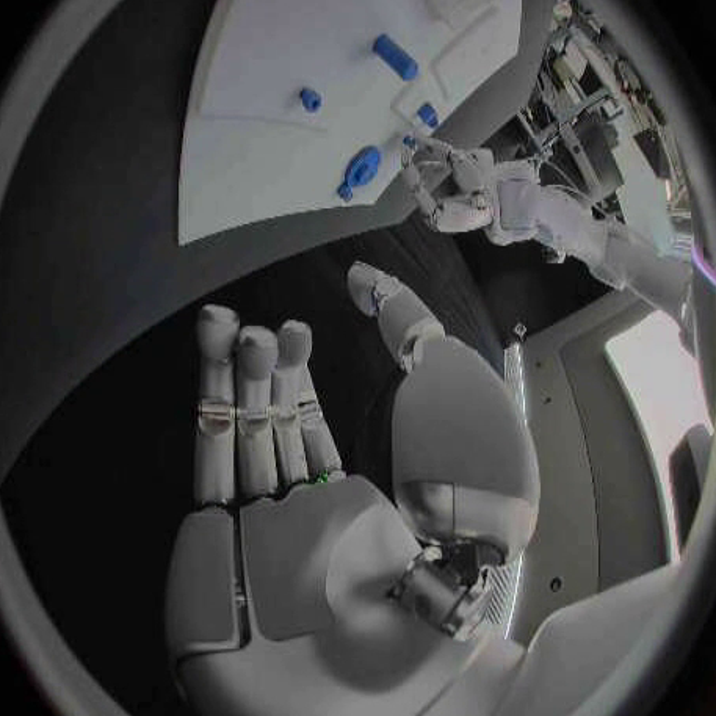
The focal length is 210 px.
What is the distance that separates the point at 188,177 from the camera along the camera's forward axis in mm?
106

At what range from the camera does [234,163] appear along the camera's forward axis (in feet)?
0.427

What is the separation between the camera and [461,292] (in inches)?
87.73

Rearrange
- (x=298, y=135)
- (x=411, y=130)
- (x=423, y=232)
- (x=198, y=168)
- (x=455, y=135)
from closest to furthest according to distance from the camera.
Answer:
1. (x=198, y=168)
2. (x=298, y=135)
3. (x=411, y=130)
4. (x=455, y=135)
5. (x=423, y=232)

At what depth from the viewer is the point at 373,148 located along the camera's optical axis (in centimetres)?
24.6

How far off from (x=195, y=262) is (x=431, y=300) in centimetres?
175.5

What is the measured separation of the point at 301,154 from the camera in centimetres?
18.0

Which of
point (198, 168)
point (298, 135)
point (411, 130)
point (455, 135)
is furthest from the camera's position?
point (455, 135)

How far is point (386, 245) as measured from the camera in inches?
53.95

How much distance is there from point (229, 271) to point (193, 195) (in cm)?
15.4

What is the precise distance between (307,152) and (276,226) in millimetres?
111

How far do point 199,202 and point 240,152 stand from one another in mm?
51

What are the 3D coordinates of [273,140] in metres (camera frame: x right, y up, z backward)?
(-0.073, 0.156, -0.139)

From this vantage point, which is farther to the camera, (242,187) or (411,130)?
(411,130)

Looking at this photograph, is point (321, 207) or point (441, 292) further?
point (441, 292)

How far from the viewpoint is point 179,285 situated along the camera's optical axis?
19.6 cm

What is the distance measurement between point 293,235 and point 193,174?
22.9 centimetres

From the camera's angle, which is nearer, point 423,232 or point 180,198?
point 180,198

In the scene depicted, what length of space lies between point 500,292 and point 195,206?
3331mm

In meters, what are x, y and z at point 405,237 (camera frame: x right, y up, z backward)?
(0.386, 0.781, -1.582)

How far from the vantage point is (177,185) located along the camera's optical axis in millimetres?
108

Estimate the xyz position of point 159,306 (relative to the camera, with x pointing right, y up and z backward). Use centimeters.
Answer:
(-24.3, 5.1, -18.4)

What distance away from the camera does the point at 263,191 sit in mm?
189
